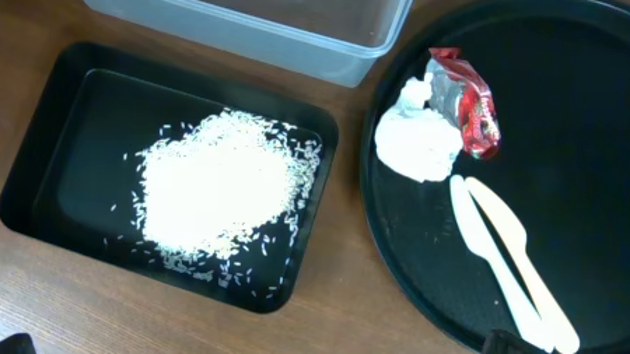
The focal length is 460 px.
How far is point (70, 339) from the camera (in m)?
0.410
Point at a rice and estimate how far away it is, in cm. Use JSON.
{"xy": [220, 195], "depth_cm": 43.0}
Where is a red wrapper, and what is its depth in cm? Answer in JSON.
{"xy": [469, 94], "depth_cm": 39.6}
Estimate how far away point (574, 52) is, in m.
0.445
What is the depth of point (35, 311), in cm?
41.5
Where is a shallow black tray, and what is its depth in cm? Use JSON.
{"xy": [38, 153], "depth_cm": 42.5}
